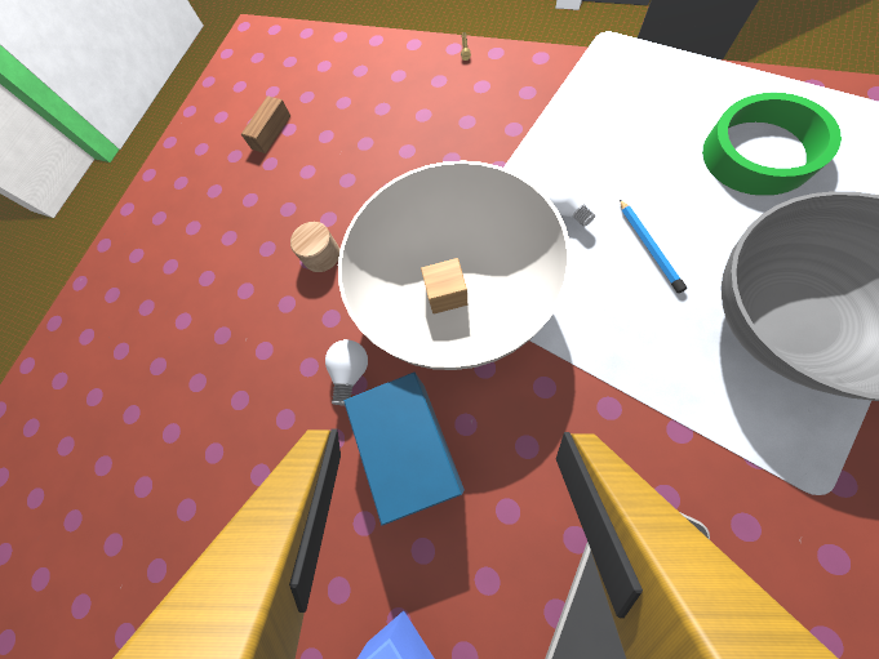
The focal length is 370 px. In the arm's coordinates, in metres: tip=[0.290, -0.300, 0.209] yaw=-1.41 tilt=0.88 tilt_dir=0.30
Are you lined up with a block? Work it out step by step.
Block: at (402, 449)
Where the gripper would land, going straight down: (468, 456)
Offset right in the picture ≈ -0.045 m
Offset up in the picture ≈ 0.003 m
Picture right, in the arm's axes = (cos(yaw), sin(yaw)) = (cos(-1.41), sin(-1.41)) = (0.160, -0.987)
Picture up, in the arm's axes = (-sin(yaw), cos(yaw)) = (0.987, 0.160)
Move = offset right * picture right + offset up * picture up = -0.045 * (0.160, -0.987) + 0.003 * (0.987, 0.160) = (-0.004, 0.045) m
New position = tip + move = (0.290, -0.300) + (-0.004, 0.045) = (0.286, -0.255) m
Length of the move = sqrt((-0.004)^2 + 0.045^2) = 0.045 m
Lined up (within 0.02 m)? 0.045 >= 0.02, so no
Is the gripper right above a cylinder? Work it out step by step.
Cylinder: at (315, 246)
Where the gripper would land, going straight down: (468, 456)
Offset right in the picture ≈ -0.140 m
Offset up in the picture ≈ 0.191 m
Picture right, in the arm's axes = (cos(yaw), sin(yaw)) = (cos(-1.41), sin(-1.41)) = (0.160, -0.987)
Picture up, in the arm's axes = (-sin(yaw), cos(yaw)) = (0.987, 0.160)
Move = offset right * picture right + offset up * picture up = -0.140 * (0.160, -0.987) + 0.191 * (0.987, 0.160) = (0.166, 0.169) m
New position = tip + move = (0.290, -0.300) + (0.166, 0.169) = (0.456, -0.131) m
Length of the move = sqrt(0.166^2 + 0.169^2) = 0.237 m
Lined up (within 0.02 m)? 0.237 >= 0.02, so no
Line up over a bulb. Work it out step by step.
Bulb: at (345, 368)
Where the gripper would land, going straight down: (468, 456)
Offset right in the picture ≈ -0.100 m
Offset up in the picture ≈ 0.070 m
Picture right, in the arm's axes = (cos(yaw), sin(yaw)) = (cos(-1.41), sin(-1.41)) = (0.160, -0.987)
Picture up, in the arm's axes = (-sin(yaw), cos(yaw)) = (0.987, 0.160)
Move = offset right * picture right + offset up * picture up = -0.100 * (0.160, -0.987) + 0.070 * (0.987, 0.160) = (0.053, 0.110) m
New position = tip + move = (0.290, -0.300) + (0.053, 0.110) = (0.343, -0.190) m
Length of the move = sqrt(0.053^2 + 0.110^2) = 0.122 m
Lined up before moving (within 0.02 m)? 0.122 >= 0.02, so no
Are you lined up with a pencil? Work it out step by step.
Pencil: at (653, 248)
Where the gripper would land, going straight down: (468, 456)
Offset right in the picture ≈ 0.167 m
Offset up in the picture ≈ 0.180 m
Picture right, in the arm's axes = (cos(yaw), sin(yaw)) = (cos(-1.41), sin(-1.41)) = (0.160, -0.987)
Picture up, in the arm's axes = (-sin(yaw), cos(yaw)) = (0.987, 0.160)
Move = offset right * picture right + offset up * picture up = 0.167 * (0.160, -0.987) + 0.180 * (0.987, 0.160) = (0.204, -0.136) m
New position = tip + move = (0.290, -0.300) + (0.204, -0.136) = (0.494, -0.436) m
Length of the move = sqrt(0.204^2 + (-0.136)^2) = 0.245 m
Lined up (within 0.02 m)? 0.245 >= 0.02, so no
